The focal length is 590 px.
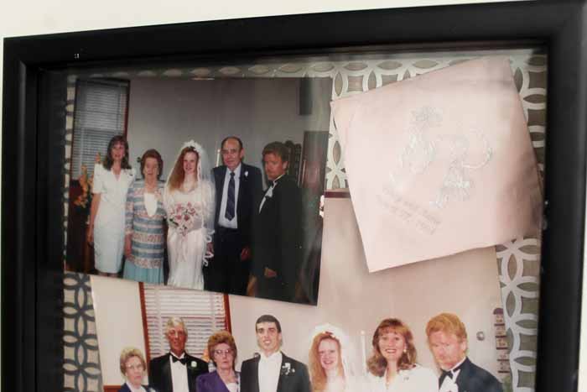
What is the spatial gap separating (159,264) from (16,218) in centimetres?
13

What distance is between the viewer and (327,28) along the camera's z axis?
1.30 feet

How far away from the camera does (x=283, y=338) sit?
432 millimetres

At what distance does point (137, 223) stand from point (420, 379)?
24 centimetres

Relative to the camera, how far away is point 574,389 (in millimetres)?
361

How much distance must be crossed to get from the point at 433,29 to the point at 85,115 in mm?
284

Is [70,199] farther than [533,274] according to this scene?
Yes

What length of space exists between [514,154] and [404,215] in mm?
79

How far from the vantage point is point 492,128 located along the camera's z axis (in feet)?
1.23

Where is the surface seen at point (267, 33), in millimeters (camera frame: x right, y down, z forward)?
(-18, -113, 410)

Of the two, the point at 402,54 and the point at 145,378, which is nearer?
the point at 402,54

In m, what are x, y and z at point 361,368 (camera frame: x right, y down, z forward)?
(0.05, 0.12, 0.41)

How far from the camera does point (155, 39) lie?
1.44 ft

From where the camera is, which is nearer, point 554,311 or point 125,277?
point 554,311

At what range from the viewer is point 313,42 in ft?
1.31

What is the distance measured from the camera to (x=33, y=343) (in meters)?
0.49

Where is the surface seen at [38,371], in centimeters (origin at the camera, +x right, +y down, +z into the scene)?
(-21, 15, 50)

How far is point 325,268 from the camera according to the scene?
42 cm

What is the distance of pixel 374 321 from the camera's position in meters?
0.41

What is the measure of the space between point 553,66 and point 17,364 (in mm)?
462

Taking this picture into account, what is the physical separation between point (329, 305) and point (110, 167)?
0.68ft
